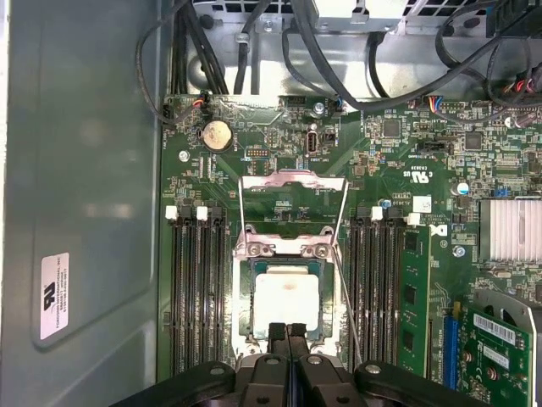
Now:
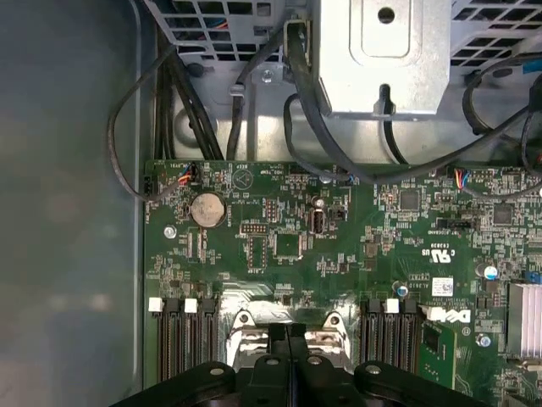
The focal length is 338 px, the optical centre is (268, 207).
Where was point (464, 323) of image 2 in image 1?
[442, 236]
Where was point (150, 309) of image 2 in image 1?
[166, 216]
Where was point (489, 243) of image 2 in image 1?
[462, 166]
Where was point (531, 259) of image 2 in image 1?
[499, 179]
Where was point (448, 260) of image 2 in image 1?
[426, 181]
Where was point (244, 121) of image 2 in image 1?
[248, 66]
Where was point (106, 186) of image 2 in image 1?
[134, 99]
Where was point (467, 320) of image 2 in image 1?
[445, 234]
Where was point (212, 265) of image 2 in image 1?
[221, 185]
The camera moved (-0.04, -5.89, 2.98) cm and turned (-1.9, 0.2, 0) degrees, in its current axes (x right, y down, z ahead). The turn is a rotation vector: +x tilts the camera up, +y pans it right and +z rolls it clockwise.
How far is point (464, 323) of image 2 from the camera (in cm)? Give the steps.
Match in image 1: (442, 236)
Lens distortion: small
With the camera's turn undone = (442, 236) rotated by (1.9, -0.2, 0) degrees = (440, 225)
Parallax in y = 225 - 323 = -98 px
Pixels from centre = 225 - 207 = 18 px
Depth = (focal length * move down - pixels from centre * move ahead) / parallax = (338 * (-5.89) - 18 * 2.98) / (-98) = (-1990.82 - 53.64) / (-98) = -2044.46 / (-98) = 20.9 cm
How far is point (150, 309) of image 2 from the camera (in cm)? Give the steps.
Match in image 1: (166, 216)
Lens distortion: small
With the camera's turn undone = (166, 216) rotated by (1.9, -0.2, 0) degrees = (165, 205)
Parallax in y = 205 - 309 = -104 px
Pixels from centre = 205 - 207 = -2 px
Depth = (focal length * move down - pixels from centre * move ahead) / parallax = (338 * (-5.89) - (-2) * 2.98) / (-104) = (-1990.82 - (-5.96)) / (-104) = -1984.86 / (-104) = 19.1 cm
